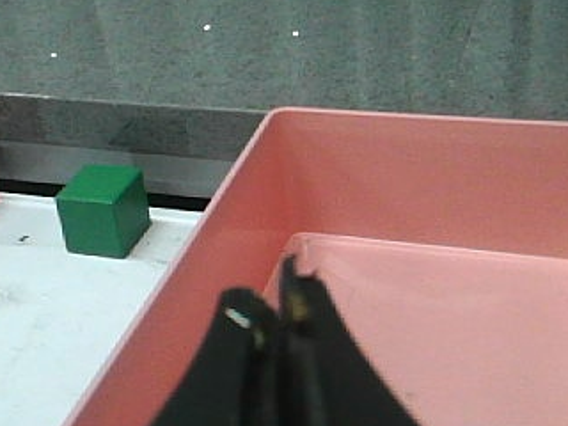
How wide should I open the fingers to get around the green cube at (x=105, y=212)? (in cm) A rough figure will do. Just the number.

7

Find the real distance, not the image one, between the pink bin at (x=480, y=247) and the green cube at (x=105, y=212). (in cm) A rough figure will do. Just the number.

26

How far away from the viewer does the pink bin at (x=480, y=247) sit? (in cm) A rough figure will do. Just the number.

60

